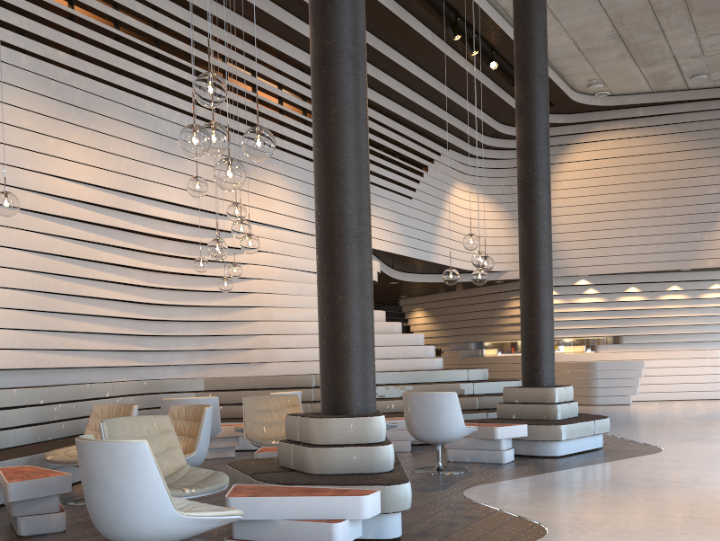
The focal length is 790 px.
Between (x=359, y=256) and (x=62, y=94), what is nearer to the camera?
(x=359, y=256)

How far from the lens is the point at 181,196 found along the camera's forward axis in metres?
9.08

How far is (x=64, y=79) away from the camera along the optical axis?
7.77m

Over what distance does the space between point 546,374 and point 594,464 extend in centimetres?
155

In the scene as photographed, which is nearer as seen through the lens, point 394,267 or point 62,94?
point 62,94

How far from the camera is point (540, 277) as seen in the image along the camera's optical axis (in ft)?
29.7

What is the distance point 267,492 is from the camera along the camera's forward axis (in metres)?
4.14

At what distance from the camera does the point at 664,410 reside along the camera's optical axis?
14424mm

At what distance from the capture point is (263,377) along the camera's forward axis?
33.3ft

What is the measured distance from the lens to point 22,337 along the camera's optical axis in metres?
7.14

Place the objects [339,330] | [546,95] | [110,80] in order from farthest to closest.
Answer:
[546,95], [110,80], [339,330]

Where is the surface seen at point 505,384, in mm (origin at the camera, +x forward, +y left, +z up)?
(10877, -2015, -1564)

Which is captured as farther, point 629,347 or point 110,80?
point 629,347

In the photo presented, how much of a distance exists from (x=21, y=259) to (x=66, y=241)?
62 centimetres

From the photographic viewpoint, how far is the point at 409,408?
727 cm

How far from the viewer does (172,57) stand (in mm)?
9231

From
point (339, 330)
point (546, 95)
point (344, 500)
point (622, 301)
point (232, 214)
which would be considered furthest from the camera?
point (622, 301)

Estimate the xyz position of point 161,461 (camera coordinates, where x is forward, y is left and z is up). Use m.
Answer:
(4.77, 1.23, -1.18)

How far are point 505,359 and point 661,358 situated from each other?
132 inches

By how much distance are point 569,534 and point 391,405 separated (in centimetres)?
560

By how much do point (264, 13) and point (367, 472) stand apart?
23.5ft

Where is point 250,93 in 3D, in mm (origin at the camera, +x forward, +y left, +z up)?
(10485, 1399, 2239)

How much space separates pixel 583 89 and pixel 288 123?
7250mm
